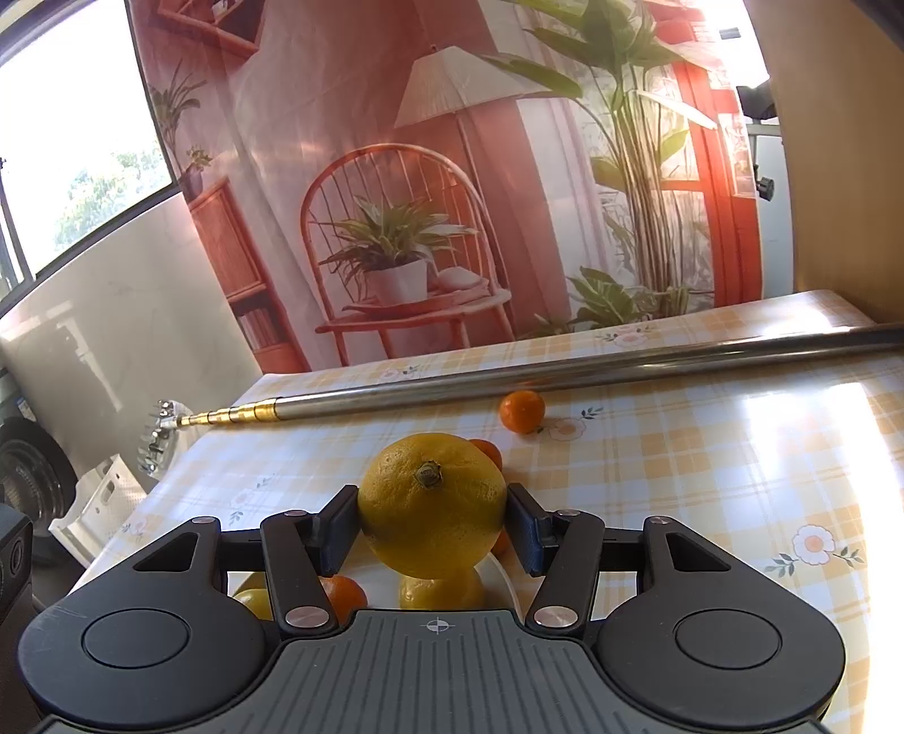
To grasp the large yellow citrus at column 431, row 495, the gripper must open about 4.4 cm.
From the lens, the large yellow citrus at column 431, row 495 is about 11.6 cm away.
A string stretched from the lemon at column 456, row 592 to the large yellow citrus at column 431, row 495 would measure 10.5 cm.
